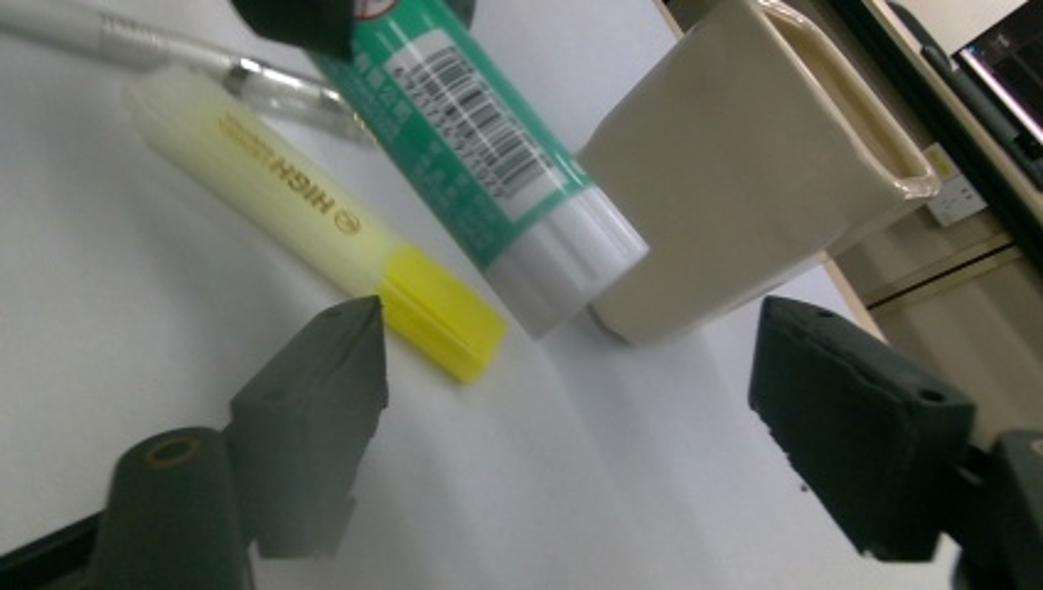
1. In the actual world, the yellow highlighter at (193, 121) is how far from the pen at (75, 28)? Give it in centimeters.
Best guess: 4.3cm.
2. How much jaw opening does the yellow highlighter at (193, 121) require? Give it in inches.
0.9in or so.
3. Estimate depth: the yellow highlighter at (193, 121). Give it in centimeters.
Depth: 13.7cm.
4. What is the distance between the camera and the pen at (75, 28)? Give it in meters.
It's about 0.141m away.
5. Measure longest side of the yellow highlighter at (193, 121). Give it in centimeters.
Somewhere around 11.8cm.
